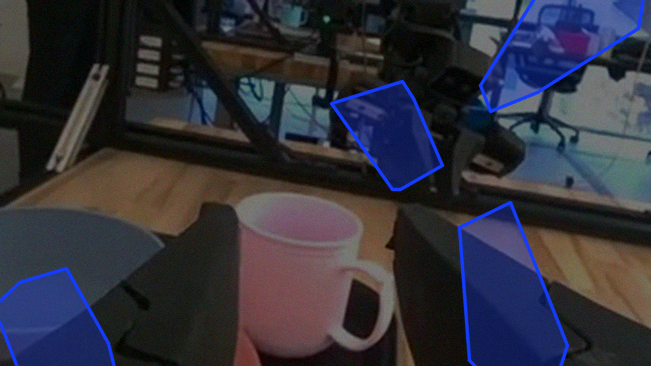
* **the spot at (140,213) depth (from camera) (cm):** 62
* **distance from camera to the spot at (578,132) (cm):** 487
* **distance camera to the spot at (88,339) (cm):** 6
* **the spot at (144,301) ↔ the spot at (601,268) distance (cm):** 69
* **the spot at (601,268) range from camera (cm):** 68
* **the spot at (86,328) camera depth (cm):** 6
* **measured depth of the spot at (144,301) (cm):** 7
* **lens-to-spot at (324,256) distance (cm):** 40
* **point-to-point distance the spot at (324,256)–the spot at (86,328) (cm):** 34
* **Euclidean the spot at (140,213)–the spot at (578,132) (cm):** 474
